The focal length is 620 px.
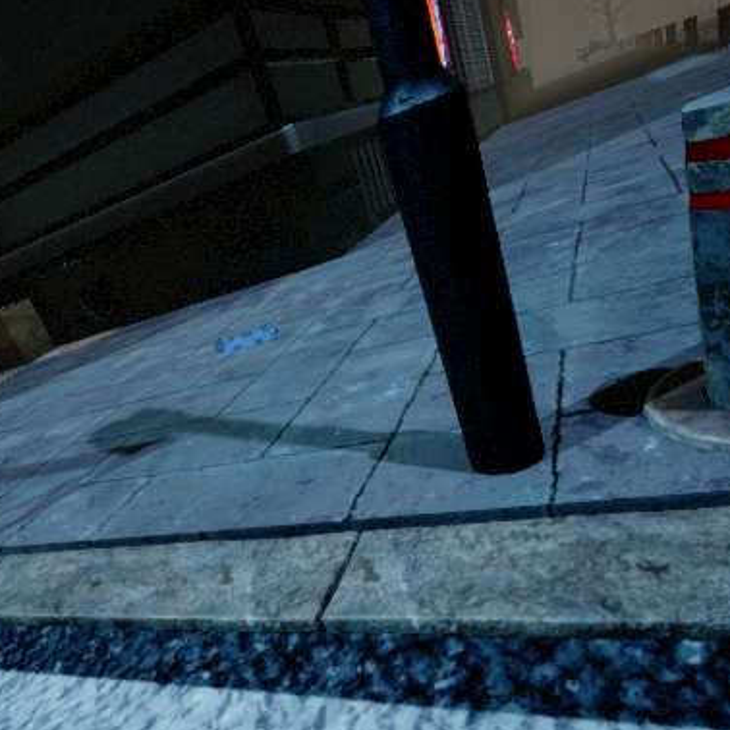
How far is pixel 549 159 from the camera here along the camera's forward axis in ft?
20.0

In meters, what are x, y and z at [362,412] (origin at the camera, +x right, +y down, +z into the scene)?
(-0.02, 0.16, 1.90)

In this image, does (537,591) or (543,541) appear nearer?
(537,591)

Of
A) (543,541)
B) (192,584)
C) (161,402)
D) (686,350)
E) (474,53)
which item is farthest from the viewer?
(474,53)

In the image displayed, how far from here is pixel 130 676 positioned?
115 centimetres

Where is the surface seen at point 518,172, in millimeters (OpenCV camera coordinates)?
(1301, -1618, 5999)

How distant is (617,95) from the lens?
33.8ft

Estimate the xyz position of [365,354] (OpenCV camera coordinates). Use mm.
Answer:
(-10, -21, 2443)

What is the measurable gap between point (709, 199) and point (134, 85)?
551 cm

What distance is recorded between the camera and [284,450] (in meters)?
1.80

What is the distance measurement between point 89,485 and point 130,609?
896 mm

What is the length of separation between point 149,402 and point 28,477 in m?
0.67

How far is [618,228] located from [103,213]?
4.38 metres

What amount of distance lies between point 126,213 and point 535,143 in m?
4.84

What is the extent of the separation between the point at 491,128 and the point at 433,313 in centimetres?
1247

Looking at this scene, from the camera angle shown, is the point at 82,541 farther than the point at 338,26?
No

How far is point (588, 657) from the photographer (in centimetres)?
91

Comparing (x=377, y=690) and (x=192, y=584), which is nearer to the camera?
(x=377, y=690)

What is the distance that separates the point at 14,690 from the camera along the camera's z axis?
1211 mm

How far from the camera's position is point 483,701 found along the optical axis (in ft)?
2.90

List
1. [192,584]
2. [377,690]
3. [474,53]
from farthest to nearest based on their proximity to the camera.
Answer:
[474,53] → [192,584] → [377,690]

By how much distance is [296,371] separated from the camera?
253 cm

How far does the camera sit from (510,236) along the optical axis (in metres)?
3.57
